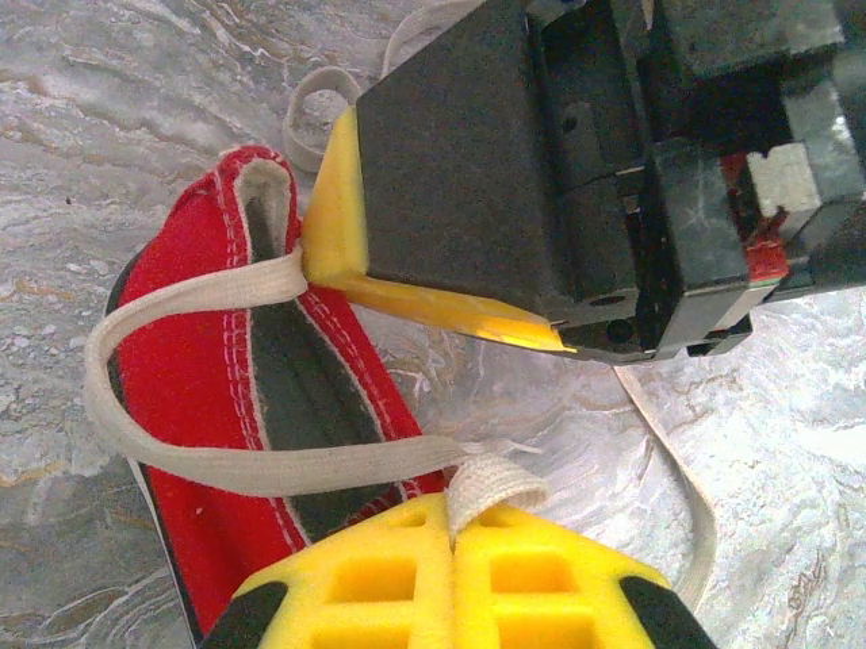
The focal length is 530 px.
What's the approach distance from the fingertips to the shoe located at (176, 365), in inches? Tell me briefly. Still 1.2 inches.
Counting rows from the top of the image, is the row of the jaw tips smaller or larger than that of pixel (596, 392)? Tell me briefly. The row number is larger for the jaw tips.
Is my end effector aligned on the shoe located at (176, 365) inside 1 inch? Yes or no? no
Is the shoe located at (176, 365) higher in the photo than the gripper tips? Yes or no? Yes.
